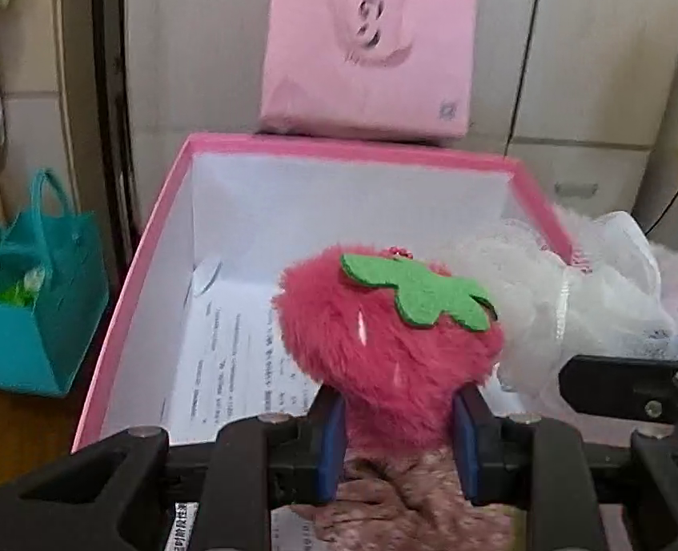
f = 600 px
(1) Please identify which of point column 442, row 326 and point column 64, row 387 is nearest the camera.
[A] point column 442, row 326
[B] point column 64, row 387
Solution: [A]
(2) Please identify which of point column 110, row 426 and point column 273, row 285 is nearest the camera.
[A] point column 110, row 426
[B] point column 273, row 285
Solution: [A]
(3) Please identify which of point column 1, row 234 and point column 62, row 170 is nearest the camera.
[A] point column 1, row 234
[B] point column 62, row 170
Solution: [A]
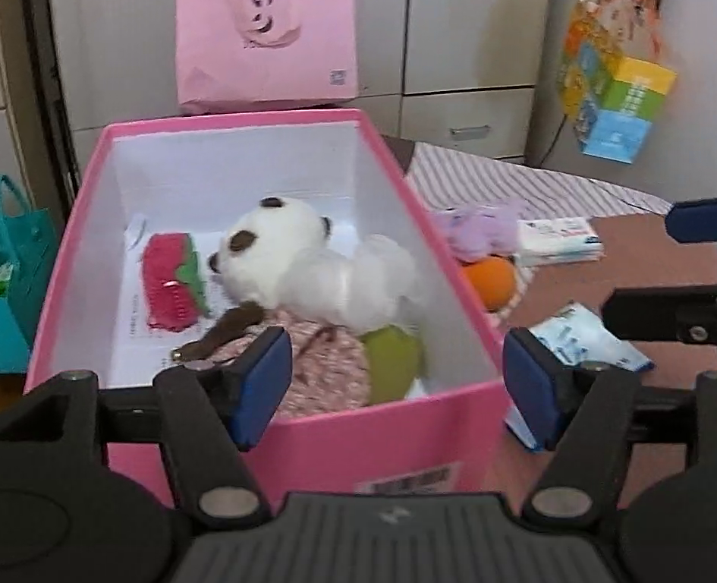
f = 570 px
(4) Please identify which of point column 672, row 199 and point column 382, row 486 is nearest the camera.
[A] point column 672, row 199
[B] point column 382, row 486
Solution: [B]
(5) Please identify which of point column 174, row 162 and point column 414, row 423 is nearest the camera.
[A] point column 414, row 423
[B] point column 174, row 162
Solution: [A]
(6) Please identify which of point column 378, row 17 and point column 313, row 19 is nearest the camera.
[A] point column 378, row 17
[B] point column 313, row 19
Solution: [B]
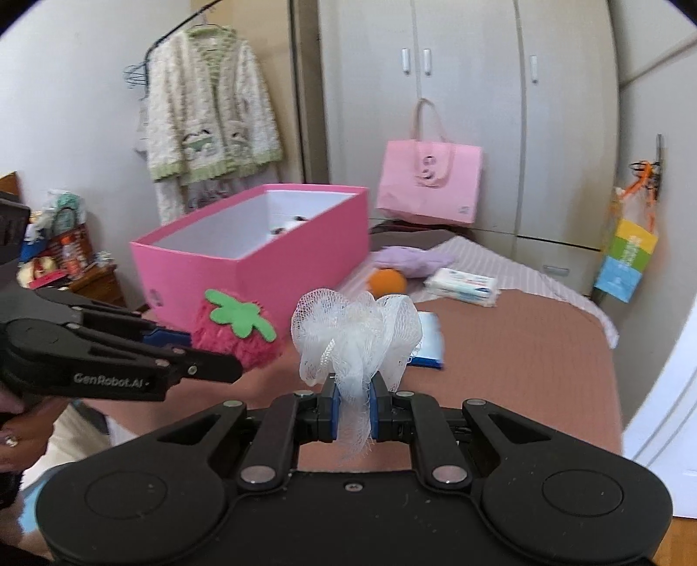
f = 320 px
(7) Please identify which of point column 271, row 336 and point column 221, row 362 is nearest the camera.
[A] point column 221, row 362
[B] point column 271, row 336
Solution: [A]
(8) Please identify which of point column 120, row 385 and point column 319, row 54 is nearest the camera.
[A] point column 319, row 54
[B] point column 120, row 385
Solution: [B]
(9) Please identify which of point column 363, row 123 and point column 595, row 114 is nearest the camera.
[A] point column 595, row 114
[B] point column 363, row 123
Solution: [A]
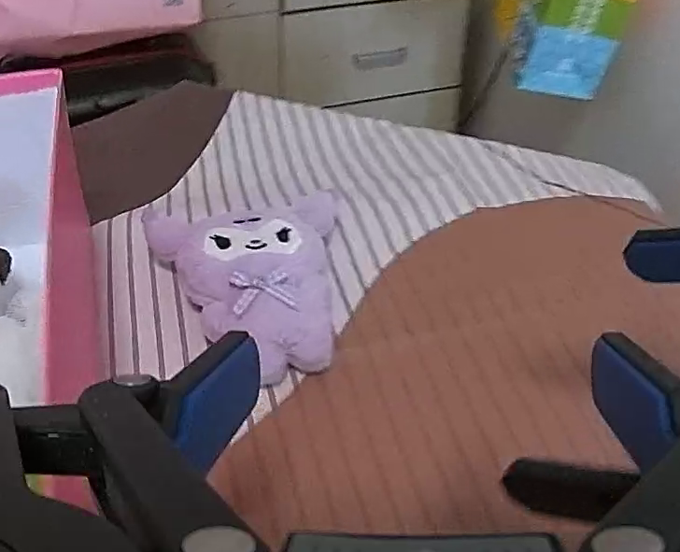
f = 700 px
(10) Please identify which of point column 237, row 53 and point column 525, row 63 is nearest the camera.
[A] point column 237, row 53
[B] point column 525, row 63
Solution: [B]
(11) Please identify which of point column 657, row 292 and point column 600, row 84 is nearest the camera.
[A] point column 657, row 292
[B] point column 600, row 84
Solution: [A]
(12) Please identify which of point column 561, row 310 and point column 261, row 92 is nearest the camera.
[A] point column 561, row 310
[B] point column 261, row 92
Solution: [A]
